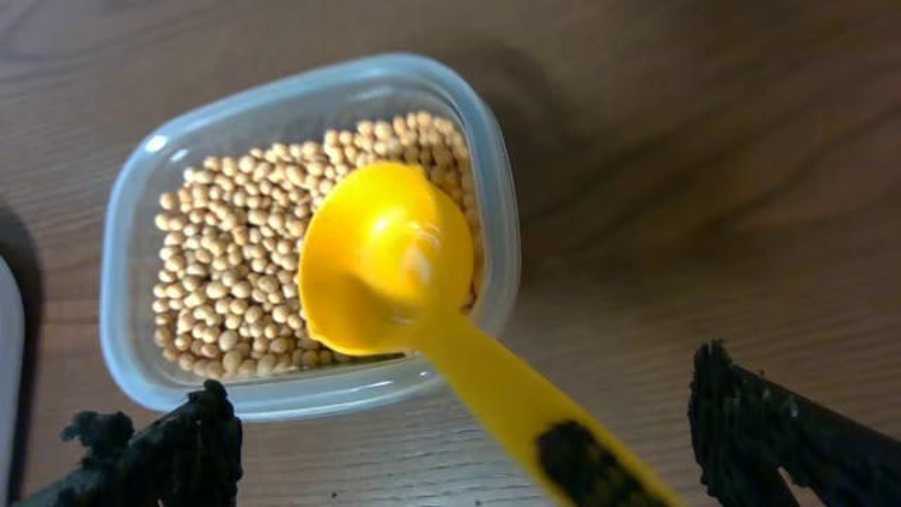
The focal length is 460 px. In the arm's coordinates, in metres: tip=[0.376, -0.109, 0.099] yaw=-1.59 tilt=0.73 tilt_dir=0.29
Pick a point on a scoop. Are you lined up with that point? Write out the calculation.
Scoop: pixel (382, 261)
Where the gripper would land if lowered straight down: (513, 394)
Gap right in the picture ≈ -0.042 m
Gap up in the picture ≈ 0.050 m
Picture right, in the arm's axes = (cos(yaw), sin(yaw)) = (cos(-1.59), sin(-1.59)) = (-0.019, -1.000)
Picture up, in the arm's axes = (-sin(yaw), cos(yaw)) = (1.000, -0.019)
Move = gap right * picture right + gap up * picture up = -0.042 * (-0.019, -1.000) + 0.050 * (1.000, -0.019) = (0.051, 0.041) m
Target = tip + move = (0.376, -0.109) + (0.051, 0.041) = (0.427, -0.068) m
Distance to move = sqrt(0.051^2 + 0.041^2) = 0.065 m
Lined up (within 0.02 m)? 0.065 >= 0.02, so no
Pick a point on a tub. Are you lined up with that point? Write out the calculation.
Tub: pixel (130, 282)
Where the gripper would land if lowered straight down: (513, 394)
Gap right in the picture ≈ -0.142 m
Gap up in the picture ≈ 0.042 m
Picture right, in the arm's axes = (cos(yaw), sin(yaw)) = (cos(-1.59), sin(-1.59)) = (-0.019, -1.000)
Picture up, in the arm's axes = (-sin(yaw), cos(yaw)) = (1.000, -0.019)
Move = gap right * picture right + gap up * picture up = -0.142 * (-0.019, -1.000) + 0.042 * (1.000, -0.019) = (0.045, 0.141) m
Target = tip + move = (0.376, -0.109) + (0.045, 0.141) = (0.421, 0.032) m
Distance to move = sqrt(0.045^2 + 0.141^2) = 0.148 m
Lined up (within 0.02 m)? 0.148 >= 0.02, so no
